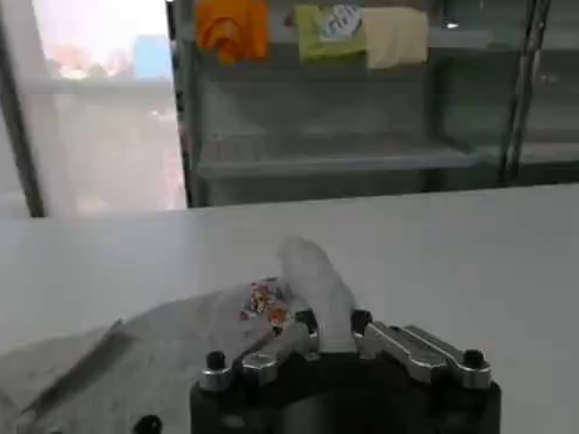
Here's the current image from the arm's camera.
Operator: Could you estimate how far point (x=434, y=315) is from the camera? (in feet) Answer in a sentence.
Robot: The depth of point (x=434, y=315) is 1.1 feet.
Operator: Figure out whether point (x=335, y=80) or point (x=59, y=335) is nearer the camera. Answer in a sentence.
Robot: Measured from the camera, the closer of point (x=59, y=335) and point (x=335, y=80) is point (x=59, y=335).
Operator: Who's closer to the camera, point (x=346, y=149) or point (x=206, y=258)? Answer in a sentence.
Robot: Comparing how far point (x=346, y=149) and point (x=206, y=258) are from the camera, the nearer is point (x=206, y=258).
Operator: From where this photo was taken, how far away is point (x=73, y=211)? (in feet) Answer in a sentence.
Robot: Along the camera's viewing axis, point (x=73, y=211) is 5.7 feet out.
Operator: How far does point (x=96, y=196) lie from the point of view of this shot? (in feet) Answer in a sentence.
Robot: The distance from the camera to point (x=96, y=196) comes out to 5.7 feet.
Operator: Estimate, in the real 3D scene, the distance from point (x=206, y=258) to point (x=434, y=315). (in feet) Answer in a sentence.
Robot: The estimated distance from point (x=434, y=315) to point (x=206, y=258) is 0.8 feet.
